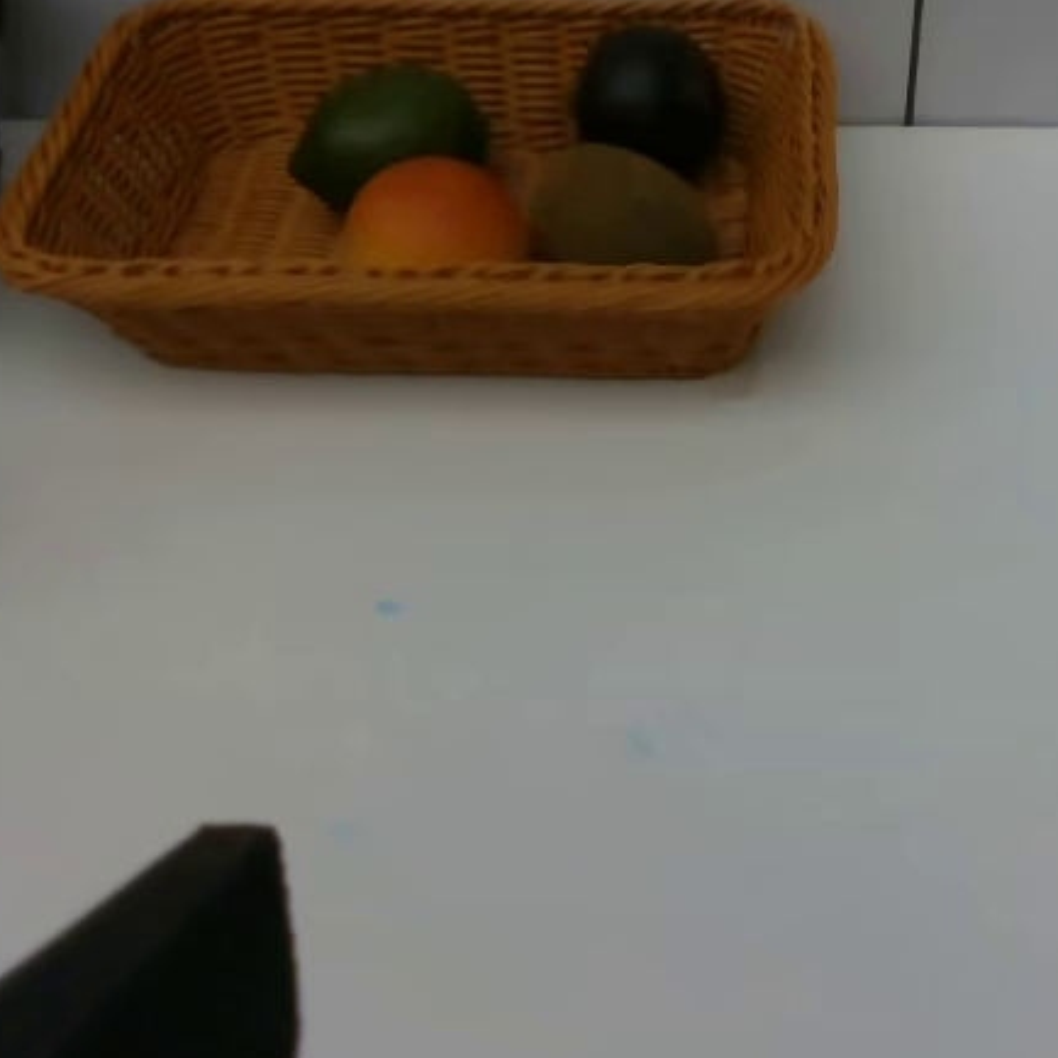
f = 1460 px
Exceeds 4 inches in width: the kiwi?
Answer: No.
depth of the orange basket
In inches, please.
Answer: 23.4 inches.
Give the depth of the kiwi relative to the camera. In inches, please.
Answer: 20.6 inches.
